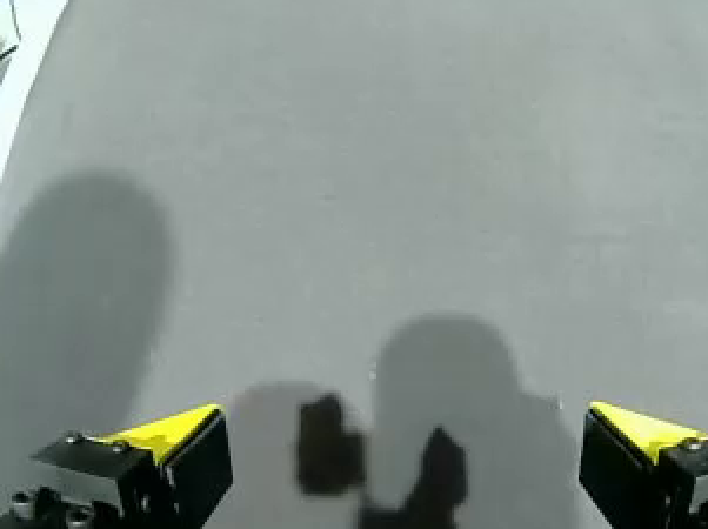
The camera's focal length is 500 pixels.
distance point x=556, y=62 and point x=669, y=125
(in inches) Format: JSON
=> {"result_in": 3.6}
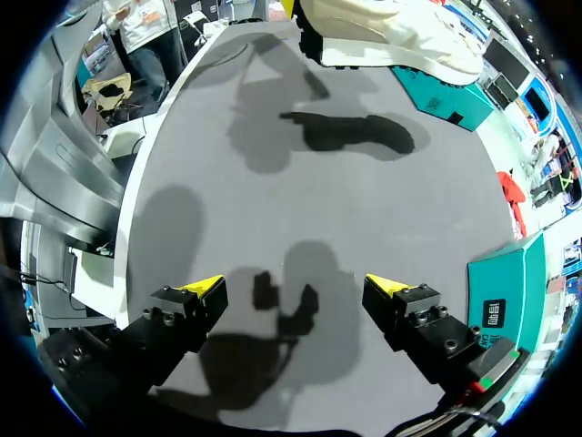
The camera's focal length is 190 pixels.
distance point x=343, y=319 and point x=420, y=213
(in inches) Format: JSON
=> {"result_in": 8.5}
